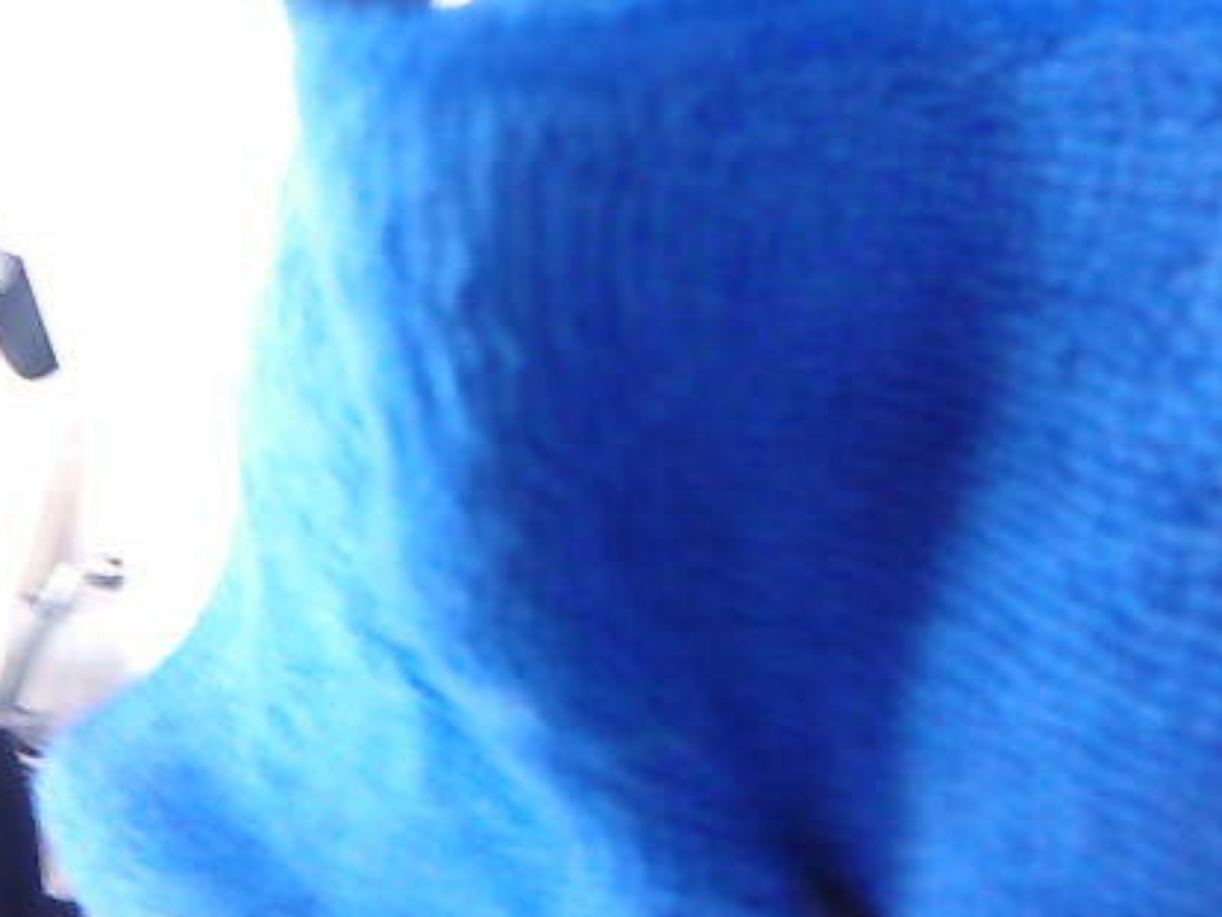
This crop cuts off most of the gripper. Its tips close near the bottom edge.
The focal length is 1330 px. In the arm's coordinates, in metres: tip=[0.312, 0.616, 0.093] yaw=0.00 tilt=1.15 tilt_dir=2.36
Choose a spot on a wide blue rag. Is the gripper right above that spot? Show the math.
Wide blue rag: at (812, 410)
Where the gripper would land: (590, 858)
Gap right in the picture ~ 0.020 m
Gap up in the picture ~ 0.035 m
Picture right, in the arm's axes = (cos(yaw), sin(yaw)) = (cos(0.00), sin(0.00)) = (1.000, 0.000)
Picture up, in the arm's axes = (-sin(yaw), cos(yaw)) = (0.000, 1.000)
Move = gap right * picture right + gap up * picture up = 0.020 * (1.000, 0.000) + 0.035 * (0.000, 1.000) = (0.020, 0.035) m
Target = tip + move = (0.312, 0.616) + (0.020, 0.035) = (0.332, 0.651) m
Length of the move = sqrt(0.020**2 + 0.035**2) = 0.040 m
Lined up (within 0.02 m)? 0.040 >= 0.02, so no
